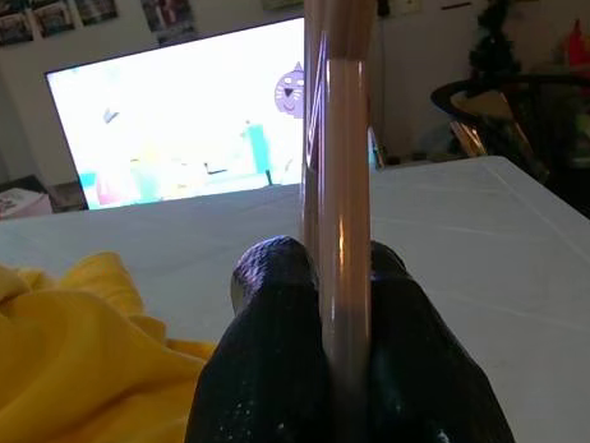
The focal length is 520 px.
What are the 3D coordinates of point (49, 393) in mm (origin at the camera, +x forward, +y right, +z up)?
(132, -65, -46)

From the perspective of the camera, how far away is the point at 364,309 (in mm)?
64

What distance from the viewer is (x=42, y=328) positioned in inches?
5.96

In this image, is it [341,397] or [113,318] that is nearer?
[341,397]

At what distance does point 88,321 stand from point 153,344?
0.022m

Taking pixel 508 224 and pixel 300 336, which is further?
pixel 508 224

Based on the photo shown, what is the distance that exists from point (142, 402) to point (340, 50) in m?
0.119

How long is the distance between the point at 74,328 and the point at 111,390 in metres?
0.021

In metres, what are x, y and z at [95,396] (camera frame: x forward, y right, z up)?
(0.138, -0.055, -0.048)

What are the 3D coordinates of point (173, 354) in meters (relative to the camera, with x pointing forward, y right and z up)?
(0.163, -0.039, -0.043)

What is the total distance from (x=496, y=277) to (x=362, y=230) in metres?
0.371

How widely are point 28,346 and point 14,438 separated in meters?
0.030

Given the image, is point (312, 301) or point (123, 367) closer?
point (312, 301)

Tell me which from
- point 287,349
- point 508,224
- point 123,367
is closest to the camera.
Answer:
point 287,349

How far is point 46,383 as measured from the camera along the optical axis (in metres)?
0.134

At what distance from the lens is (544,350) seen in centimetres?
31.0

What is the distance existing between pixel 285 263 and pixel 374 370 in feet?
0.072

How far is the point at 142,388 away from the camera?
0.151 meters

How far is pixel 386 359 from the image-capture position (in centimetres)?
6.0

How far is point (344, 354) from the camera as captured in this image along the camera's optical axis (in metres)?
0.062

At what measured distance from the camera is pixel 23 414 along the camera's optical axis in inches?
5.02

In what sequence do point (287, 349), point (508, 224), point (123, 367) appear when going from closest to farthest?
point (287, 349)
point (123, 367)
point (508, 224)

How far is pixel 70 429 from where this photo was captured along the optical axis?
0.134 meters
